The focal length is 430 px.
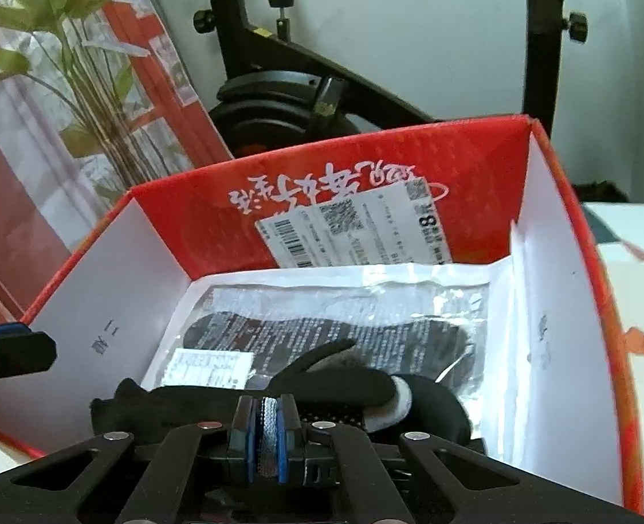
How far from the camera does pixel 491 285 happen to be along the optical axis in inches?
9.77

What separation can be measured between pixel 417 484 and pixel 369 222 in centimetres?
21.9

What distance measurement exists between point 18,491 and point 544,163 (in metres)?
0.23

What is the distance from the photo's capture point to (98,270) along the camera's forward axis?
282 mm

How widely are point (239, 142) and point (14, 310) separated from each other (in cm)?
59.7

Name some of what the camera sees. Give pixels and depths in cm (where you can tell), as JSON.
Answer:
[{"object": "open red box", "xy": [344, 179], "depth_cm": 27.2}, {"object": "black knit glove", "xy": [315, 391]}, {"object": "clear plastic bag", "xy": [344, 317]}]

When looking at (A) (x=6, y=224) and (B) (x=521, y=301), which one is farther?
(A) (x=6, y=224)

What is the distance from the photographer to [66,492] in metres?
0.06

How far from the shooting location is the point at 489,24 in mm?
806

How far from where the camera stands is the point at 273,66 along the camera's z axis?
78.2 centimetres

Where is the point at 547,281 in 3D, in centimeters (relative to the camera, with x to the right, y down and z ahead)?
(10.7, 0.7, 18.3)

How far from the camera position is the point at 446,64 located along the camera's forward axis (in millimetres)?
909

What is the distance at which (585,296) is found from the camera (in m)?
0.13

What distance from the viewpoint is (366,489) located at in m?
0.07

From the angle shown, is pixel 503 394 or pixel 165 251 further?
pixel 165 251

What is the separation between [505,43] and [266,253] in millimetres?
842

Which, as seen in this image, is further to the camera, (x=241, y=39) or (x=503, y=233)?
(x=241, y=39)

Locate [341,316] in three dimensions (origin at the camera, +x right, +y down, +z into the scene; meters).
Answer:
(0.013, 0.035, 0.276)
